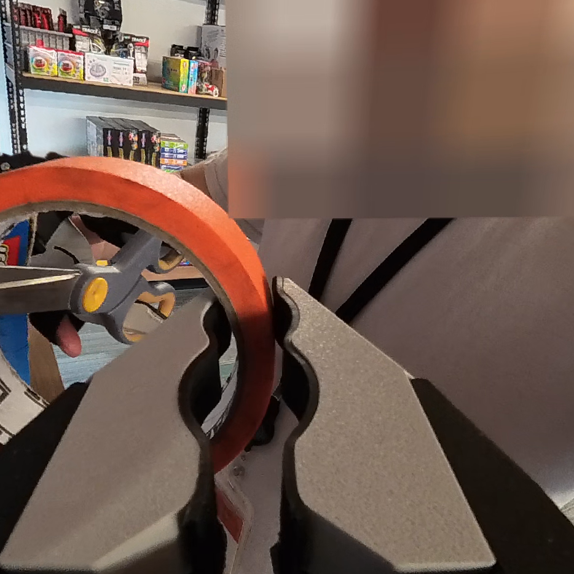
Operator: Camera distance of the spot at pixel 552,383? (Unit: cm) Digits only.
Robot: 29.9
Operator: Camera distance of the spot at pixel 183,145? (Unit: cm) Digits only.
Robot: 289.6
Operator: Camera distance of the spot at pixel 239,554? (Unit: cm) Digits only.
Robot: 46.6
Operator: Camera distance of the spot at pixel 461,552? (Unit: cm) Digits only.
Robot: 6.4
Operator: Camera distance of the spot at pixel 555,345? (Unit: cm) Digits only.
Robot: 30.0
